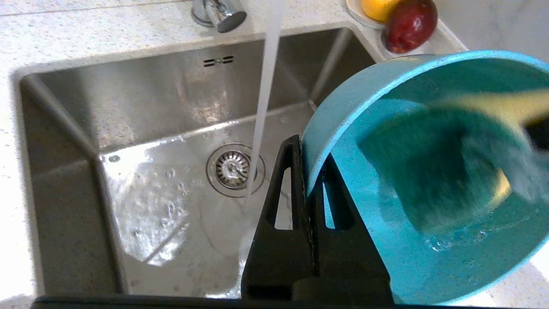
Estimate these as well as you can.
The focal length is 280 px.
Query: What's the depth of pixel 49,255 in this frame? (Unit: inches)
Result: Estimated at 10.3in.
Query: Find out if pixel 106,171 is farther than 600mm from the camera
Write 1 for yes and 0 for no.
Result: 0
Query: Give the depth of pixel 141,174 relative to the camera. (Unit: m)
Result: Depth: 0.519m.
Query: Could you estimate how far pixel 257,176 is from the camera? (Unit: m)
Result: Close to 0.570m.
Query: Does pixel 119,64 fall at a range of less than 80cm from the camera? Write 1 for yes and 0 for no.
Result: 1
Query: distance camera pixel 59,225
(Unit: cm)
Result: I'd estimate 30.2cm.
